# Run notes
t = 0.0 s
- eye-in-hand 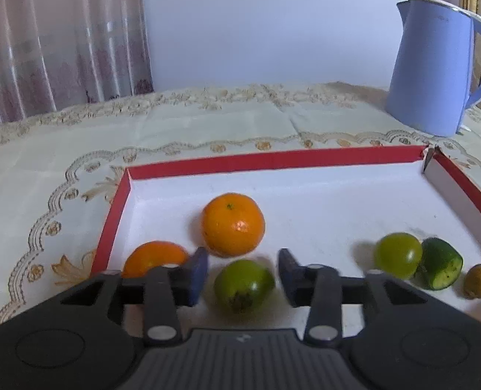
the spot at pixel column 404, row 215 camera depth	21.8 cm
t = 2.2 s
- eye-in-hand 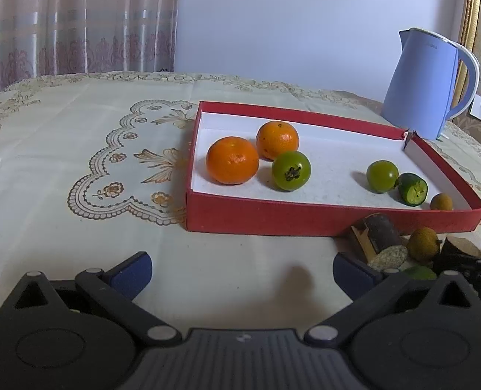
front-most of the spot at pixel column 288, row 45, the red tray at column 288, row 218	the red tray at column 288, row 218
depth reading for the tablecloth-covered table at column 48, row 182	20.6 cm
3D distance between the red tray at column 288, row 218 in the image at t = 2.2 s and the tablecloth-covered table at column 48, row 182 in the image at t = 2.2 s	21.0 cm
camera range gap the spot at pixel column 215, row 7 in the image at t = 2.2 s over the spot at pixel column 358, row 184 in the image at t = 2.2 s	74.3 cm
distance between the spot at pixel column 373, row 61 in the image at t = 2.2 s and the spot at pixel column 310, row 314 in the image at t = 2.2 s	114.0 cm
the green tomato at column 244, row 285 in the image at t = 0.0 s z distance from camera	13.6 cm
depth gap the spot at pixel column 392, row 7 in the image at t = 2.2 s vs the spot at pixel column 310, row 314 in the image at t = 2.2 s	63.4 cm
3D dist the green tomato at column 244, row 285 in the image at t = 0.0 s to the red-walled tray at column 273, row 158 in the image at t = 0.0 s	13.2 cm
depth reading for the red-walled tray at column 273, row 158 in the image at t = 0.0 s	23.9 cm
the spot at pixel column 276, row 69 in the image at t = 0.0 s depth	99.1 cm
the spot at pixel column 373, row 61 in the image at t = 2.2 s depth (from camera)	95.2 cm
